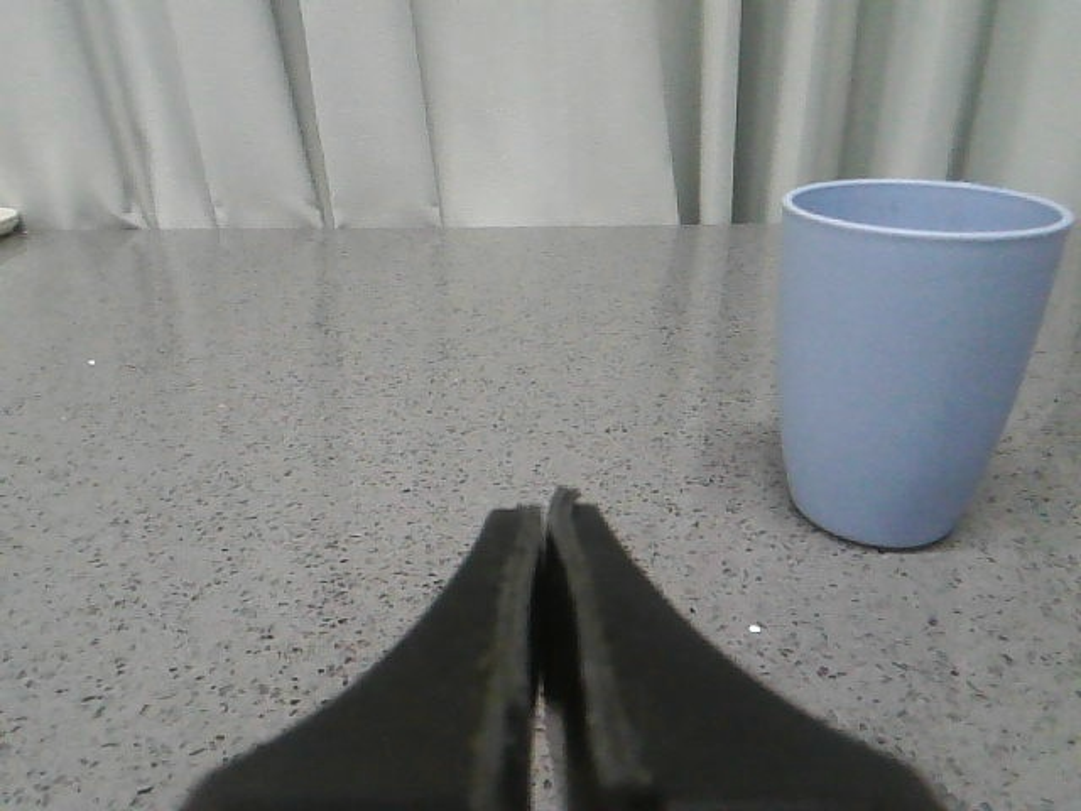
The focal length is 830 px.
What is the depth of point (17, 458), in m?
0.326
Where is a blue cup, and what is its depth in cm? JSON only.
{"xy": [918, 279], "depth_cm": 21.7}
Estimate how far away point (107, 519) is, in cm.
28.5
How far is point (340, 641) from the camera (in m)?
0.228
